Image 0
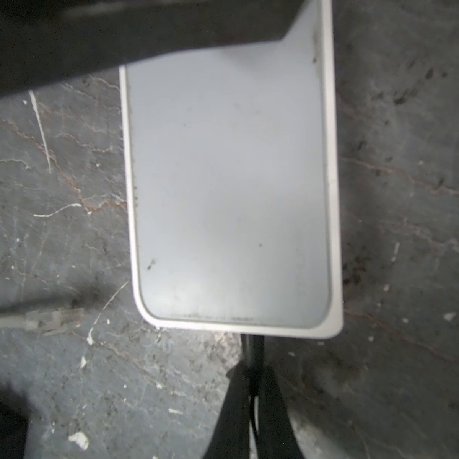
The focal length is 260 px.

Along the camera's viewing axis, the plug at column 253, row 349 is eighty-seven millimetres out.
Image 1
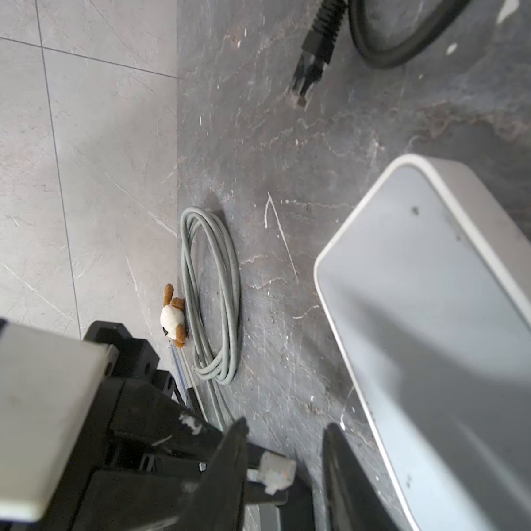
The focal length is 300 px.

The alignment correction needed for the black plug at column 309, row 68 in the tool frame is thirteen millimetres right and one hundred two millimetres up.
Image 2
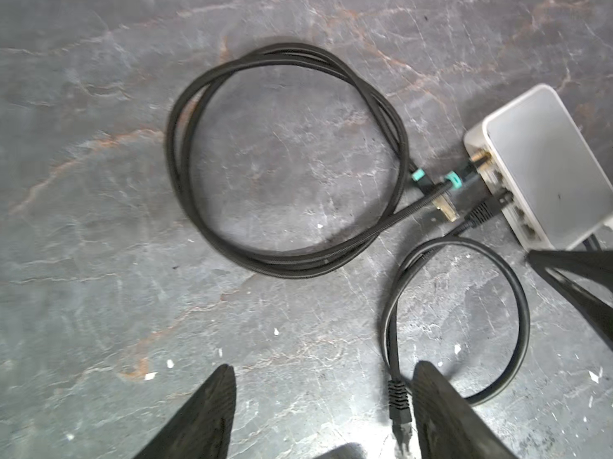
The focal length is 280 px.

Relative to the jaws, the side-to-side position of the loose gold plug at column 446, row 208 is ninety-three millimetres right.
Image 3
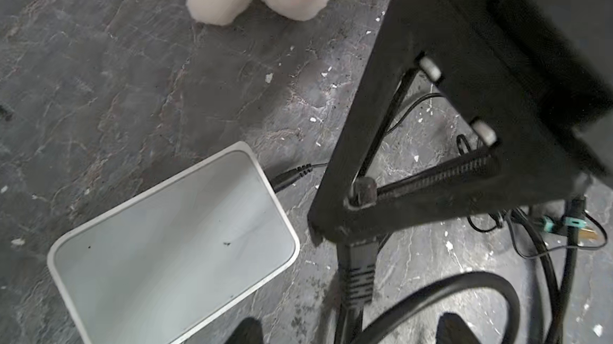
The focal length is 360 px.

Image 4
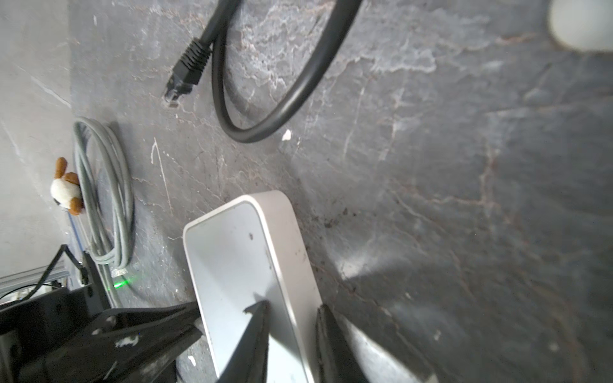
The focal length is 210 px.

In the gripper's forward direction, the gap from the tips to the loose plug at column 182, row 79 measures seventy-five millimetres.
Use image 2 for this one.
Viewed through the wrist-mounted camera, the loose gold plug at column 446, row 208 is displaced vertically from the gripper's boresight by five millimetres up.
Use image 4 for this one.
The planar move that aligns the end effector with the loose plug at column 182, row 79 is sixty-two millimetres left and eighty-six millimetres up.
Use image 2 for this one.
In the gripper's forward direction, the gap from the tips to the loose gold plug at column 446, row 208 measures one hundred twenty-six millimetres.
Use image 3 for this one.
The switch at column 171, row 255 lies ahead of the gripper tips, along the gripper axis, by seventy-four millimetres.
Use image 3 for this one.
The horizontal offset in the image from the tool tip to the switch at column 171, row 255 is eighty-seven millimetres left.
